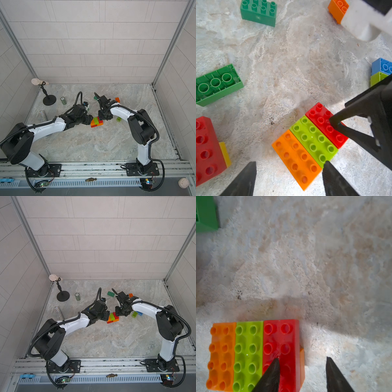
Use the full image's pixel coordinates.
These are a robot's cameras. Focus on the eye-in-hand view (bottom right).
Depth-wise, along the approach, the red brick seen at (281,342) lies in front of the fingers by 1.2 centimetres.
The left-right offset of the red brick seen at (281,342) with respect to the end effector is 1.9 centimetres left.
